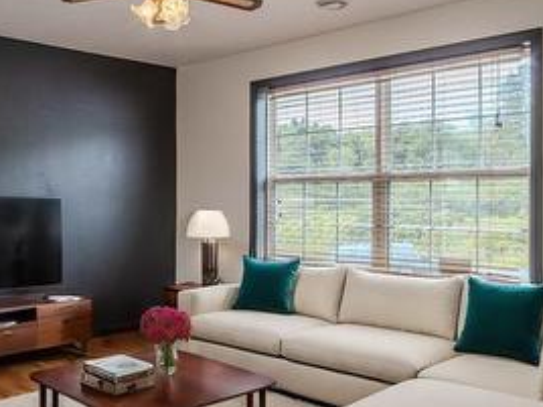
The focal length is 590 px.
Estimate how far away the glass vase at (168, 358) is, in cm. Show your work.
Opposite edges: (167, 341), (167, 375)
True size ≈ 16.8 cm
Size in the image = 375 - 341 = 34 px
Distance = focal length * true size / size in the image = 590 * 16.8 / 34 = 291.5 cm
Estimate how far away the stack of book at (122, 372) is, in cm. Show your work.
Opposite edges: (81, 373), (156, 373)
True size ≈ 34.7 cm
Size in the image = 156 - 81 = 75 px
Distance = focal length * true size / size in the image = 590 * 34.7 / 75 = 273.0 cm
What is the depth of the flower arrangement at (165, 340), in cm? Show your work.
Opposite edges: (166, 305), (166, 375)
True size ≈ 33.8 cm
Size in the image = 375 - 305 = 70 px
Distance = focal length * true size / size in the image = 590 * 33.8 / 70 = 284.9 cm
